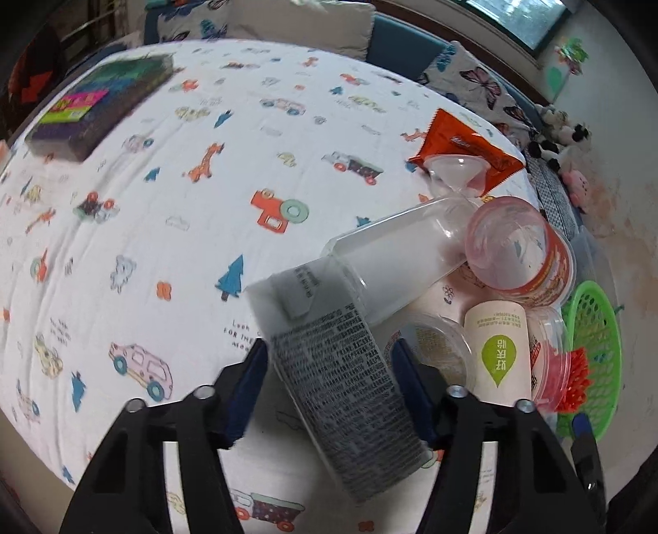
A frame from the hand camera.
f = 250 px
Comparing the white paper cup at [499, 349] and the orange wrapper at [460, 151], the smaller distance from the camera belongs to the white paper cup.
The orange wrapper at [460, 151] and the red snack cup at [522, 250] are 13.5 cm apart.
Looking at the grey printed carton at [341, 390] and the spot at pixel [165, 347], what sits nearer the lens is the grey printed carton at [341, 390].
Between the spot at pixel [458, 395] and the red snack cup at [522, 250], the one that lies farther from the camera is the red snack cup at [522, 250].
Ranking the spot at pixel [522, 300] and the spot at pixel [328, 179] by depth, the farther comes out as the spot at pixel [328, 179].
